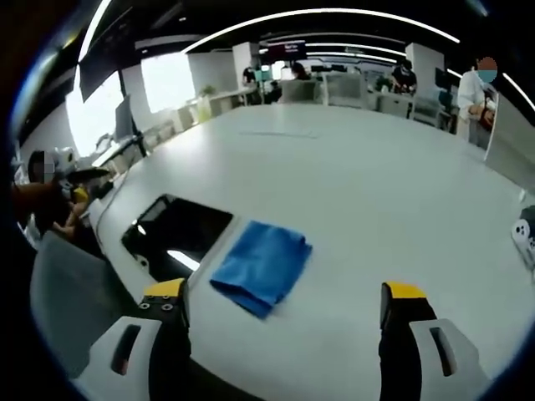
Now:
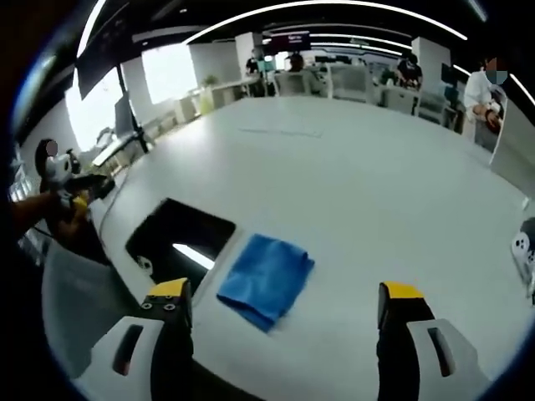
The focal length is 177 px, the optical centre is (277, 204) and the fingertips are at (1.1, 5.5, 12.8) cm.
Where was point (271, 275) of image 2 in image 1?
[268, 259]
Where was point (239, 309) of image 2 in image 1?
[234, 295]
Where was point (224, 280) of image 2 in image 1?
[219, 265]
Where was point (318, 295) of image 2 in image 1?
[317, 282]
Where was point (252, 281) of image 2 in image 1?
[248, 265]
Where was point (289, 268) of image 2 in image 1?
[287, 253]
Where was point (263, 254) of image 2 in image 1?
[260, 239]
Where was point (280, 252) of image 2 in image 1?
[278, 238]
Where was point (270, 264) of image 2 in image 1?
[267, 248]
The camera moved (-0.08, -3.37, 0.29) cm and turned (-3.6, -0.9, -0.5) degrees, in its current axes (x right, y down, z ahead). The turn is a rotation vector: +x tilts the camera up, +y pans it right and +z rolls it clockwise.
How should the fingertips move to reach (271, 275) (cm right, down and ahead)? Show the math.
Same point in image 1: (268, 259)
Lens distortion: too large to triangulate
Estimated depth ~ 20.0 cm
Right of the camera ~ -0.7 cm
Down from the camera ~ 8.5 cm
Offset = (right, down, depth) - fingertips = (-0.7, 8.5, 20.0) - (1.1, 5.5, 12.8) = (-1.8, 3.0, 7.2) cm
Between the fingers? no
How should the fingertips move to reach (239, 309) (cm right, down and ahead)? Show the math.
Same point in image 1: (234, 295)
Lens distortion: too large to triangulate
Estimated depth ~ 18.0 cm
Right of the camera ~ -4.5 cm
Down from the camera ~ 12.5 cm
Offset = (right, down, depth) - fingertips = (-4.5, 12.5, 18.0) - (1.1, 5.5, 12.8) = (-5.6, 7.0, 5.2) cm
Between the fingers? no
